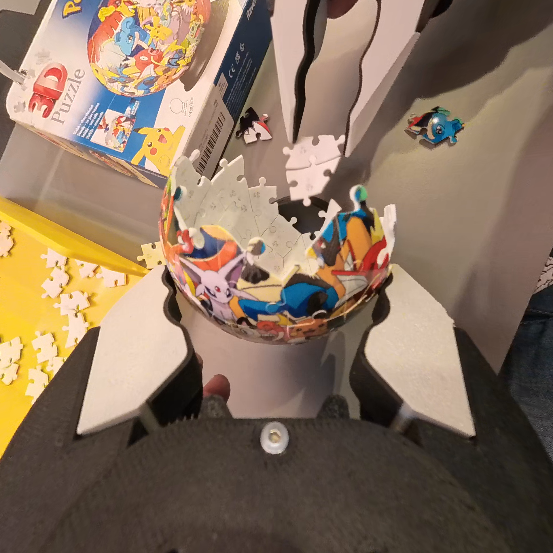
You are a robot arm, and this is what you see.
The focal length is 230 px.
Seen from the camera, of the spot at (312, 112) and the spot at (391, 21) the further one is the spot at (312, 112).
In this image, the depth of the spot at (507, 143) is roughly 0.18 meters.
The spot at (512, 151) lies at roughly 0.18 meters from the camera.
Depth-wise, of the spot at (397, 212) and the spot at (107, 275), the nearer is the spot at (397, 212).
